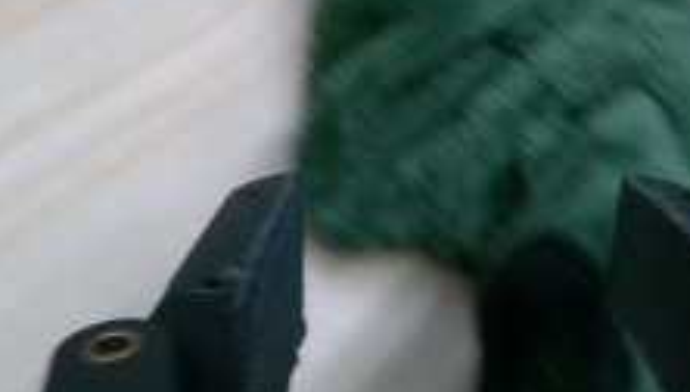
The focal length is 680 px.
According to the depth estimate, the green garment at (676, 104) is 4.7 inches from the camera.
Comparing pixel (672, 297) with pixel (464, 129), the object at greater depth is pixel (464, 129).
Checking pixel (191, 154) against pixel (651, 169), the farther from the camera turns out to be pixel (191, 154).
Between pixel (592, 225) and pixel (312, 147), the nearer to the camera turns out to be pixel (592, 225).
